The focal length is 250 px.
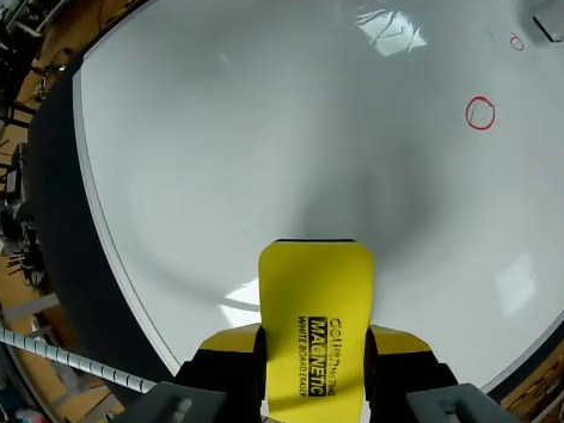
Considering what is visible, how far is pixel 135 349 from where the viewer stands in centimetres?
19.5

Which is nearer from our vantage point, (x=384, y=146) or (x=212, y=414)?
(x=212, y=414)

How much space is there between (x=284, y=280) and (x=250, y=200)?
0.09m

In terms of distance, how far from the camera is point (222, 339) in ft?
0.28

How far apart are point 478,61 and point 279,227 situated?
243 millimetres

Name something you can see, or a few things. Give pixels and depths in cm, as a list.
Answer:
- yellow eraser (317, 296): 9.1 cm

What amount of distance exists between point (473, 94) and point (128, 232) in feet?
1.07

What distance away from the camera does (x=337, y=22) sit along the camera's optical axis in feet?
0.56

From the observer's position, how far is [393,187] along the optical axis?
16.5cm

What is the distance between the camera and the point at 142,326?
0.19m

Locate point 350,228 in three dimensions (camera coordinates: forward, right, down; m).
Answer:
(0.169, 0.047, 0.012)

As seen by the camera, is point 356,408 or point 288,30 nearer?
point 356,408

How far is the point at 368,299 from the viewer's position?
0.09 m

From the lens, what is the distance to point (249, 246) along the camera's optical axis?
178 mm

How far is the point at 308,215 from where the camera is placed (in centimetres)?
17.3

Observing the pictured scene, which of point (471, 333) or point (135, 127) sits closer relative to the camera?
point (471, 333)

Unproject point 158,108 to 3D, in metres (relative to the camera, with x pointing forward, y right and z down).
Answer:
(0.191, -0.112, -0.090)

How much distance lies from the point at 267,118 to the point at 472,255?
0.631 ft
